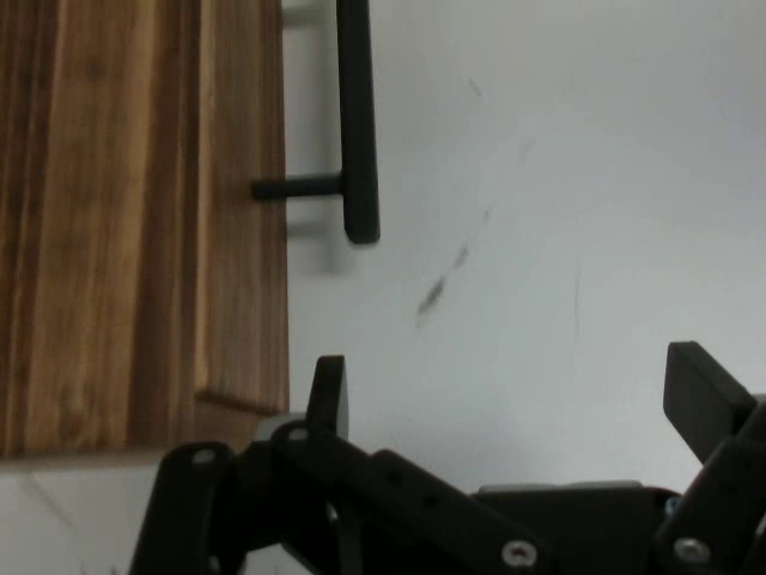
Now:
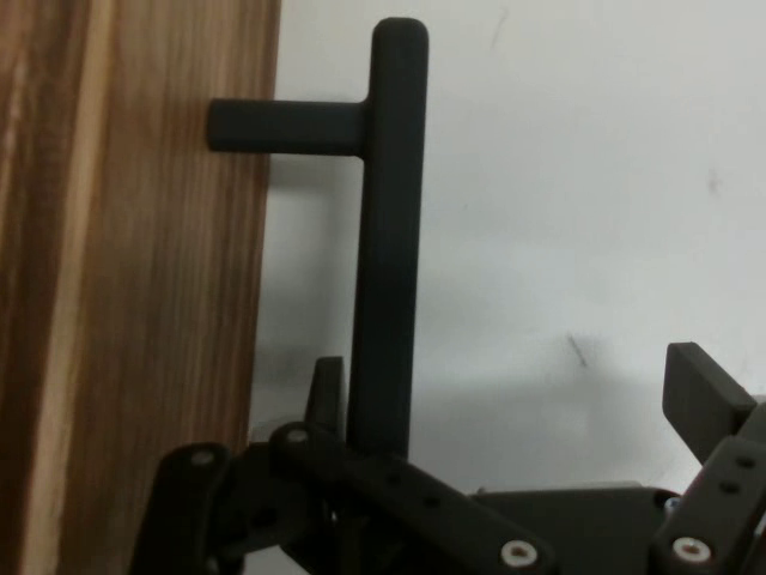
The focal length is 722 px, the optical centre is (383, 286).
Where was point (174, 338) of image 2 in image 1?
[247, 46]
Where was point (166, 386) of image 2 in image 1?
[246, 66]
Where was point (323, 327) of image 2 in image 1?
[323, 102]
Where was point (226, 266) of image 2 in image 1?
[266, 45]
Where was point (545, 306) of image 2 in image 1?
[452, 72]
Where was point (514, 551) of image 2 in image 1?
on the gripper
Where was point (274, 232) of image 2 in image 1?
[289, 55]
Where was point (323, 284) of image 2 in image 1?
[321, 79]
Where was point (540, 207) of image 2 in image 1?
[444, 21]
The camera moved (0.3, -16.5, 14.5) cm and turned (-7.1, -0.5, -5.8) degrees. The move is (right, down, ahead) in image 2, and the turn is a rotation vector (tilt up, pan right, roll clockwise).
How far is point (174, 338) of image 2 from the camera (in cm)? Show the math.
Same point in image 1: (247, 46)
Lens distortion: small
Without the rotation = (247, 46) rotated by (7.1, 0.5, 5.8) degrees = (277, -71)
Parallax in y = -71 - 338 = -409 px
Pixels from centre = -71 - 286 = -357 px
Depth = (focal length * move down - pixels from centre * move ahead) / parallax = (722 * (-16.5) - (-357) * 14.5) / (-409) = (-11913 - (-5176.5)) / (-409) = -6736.5 / (-409) = 16.5 cm
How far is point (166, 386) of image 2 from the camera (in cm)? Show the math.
Same point in image 1: (246, 66)
Lens distortion: small
Without the rotation = (246, 66) rotated by (7.1, 0.5, 5.8) degrees = (275, -49)
Parallax in y = -49 - 386 = -435 px
Pixels from centre = -49 - 286 = -335 px
Depth = (focal length * move down - pixels from centre * move ahead) / parallax = (722 * (-16.5) - (-335) * 14.5) / (-435) = (-11913 - (-4857.5)) / (-435) = -7055.5 / (-435) = 16.2 cm
